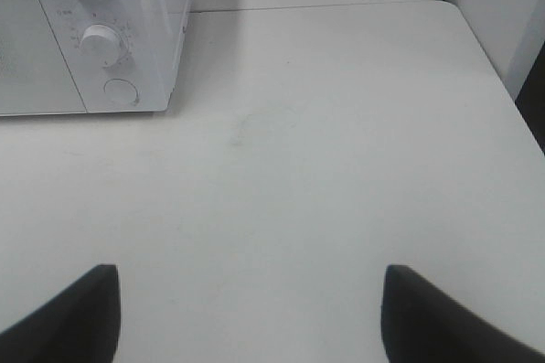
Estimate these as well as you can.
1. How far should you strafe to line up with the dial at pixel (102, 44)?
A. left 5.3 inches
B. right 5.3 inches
A
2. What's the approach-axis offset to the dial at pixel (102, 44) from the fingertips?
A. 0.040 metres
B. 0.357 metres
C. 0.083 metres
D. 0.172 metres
B
